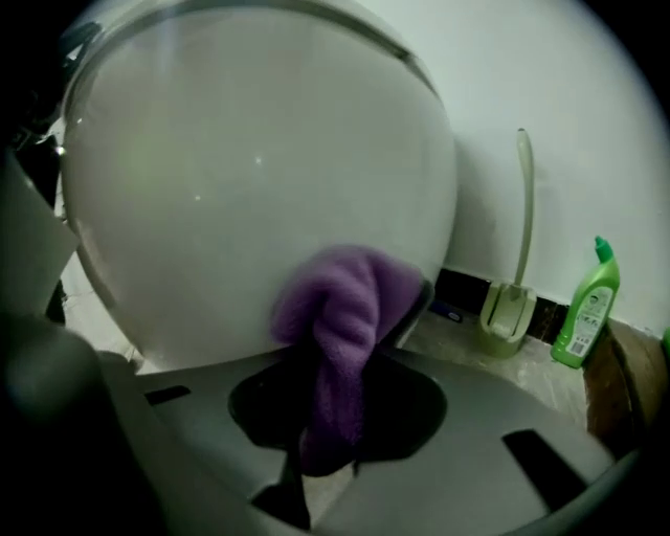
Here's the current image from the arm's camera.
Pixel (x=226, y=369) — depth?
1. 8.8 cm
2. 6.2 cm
2. 6.2 cm

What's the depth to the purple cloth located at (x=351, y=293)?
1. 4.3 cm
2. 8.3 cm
2. 8.3 cm

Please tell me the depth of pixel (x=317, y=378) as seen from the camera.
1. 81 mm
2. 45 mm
1. 81 mm

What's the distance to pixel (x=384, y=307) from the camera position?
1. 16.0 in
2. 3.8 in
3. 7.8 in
2. 3.8 in

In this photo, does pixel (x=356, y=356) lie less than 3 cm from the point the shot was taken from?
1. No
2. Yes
1. No

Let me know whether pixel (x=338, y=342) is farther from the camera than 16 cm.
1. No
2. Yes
1. No

